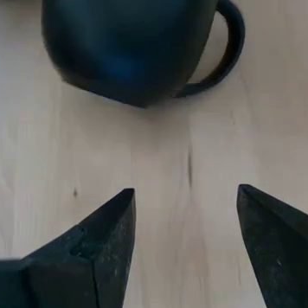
How far is it from the fingertips to the mug at (128, 43)? Report lengths in centimetres.
Around 8.8 cm
